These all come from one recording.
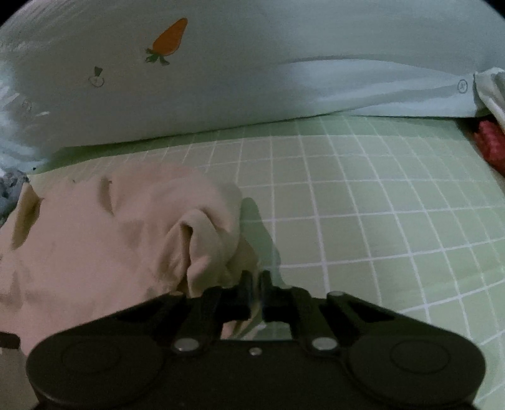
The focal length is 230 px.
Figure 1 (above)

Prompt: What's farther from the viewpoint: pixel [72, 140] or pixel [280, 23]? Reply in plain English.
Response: Pixel [72, 140] is the more distant one.

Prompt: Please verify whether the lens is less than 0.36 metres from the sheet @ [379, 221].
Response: yes

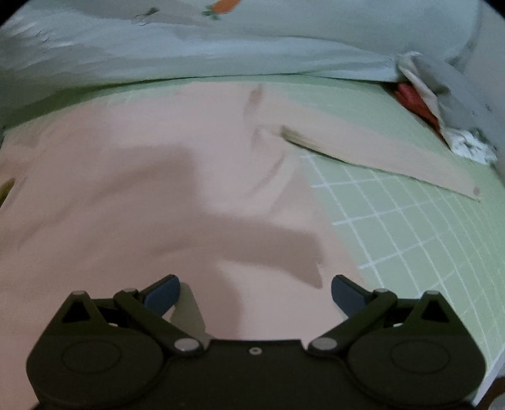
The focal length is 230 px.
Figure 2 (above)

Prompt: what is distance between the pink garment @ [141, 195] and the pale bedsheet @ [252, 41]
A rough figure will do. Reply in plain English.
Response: approx 0.34 metres

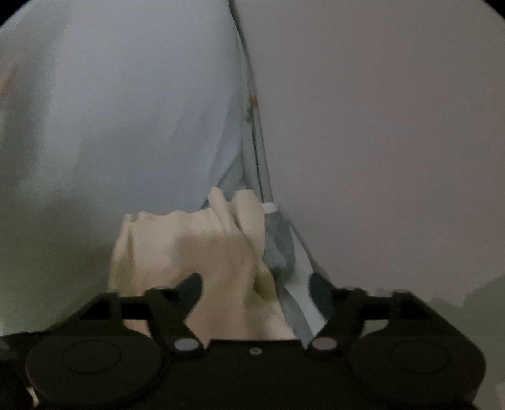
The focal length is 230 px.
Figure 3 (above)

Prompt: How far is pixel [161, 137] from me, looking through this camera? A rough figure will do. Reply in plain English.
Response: 0.26 metres or so.

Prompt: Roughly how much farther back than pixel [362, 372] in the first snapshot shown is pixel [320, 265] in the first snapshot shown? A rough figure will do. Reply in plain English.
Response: Pixel [320, 265] in the first snapshot shown is 0.12 metres farther back.

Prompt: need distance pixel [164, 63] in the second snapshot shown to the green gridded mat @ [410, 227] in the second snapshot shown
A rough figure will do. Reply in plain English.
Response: approx 0.44 metres

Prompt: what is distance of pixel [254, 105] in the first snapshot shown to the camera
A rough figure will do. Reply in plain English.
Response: It's roughly 0.29 metres from the lens.

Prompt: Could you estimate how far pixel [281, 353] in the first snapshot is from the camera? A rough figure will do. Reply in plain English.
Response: 0.05 metres, roughly.

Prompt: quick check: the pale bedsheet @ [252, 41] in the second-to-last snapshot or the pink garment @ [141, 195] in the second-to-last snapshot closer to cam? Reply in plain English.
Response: It's the pink garment.

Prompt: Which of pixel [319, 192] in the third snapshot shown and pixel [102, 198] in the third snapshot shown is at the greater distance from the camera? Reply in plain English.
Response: Farther: pixel [102, 198] in the third snapshot shown

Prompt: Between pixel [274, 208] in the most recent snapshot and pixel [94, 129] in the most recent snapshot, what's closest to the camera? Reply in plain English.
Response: Pixel [94, 129] in the most recent snapshot, by the look of it.

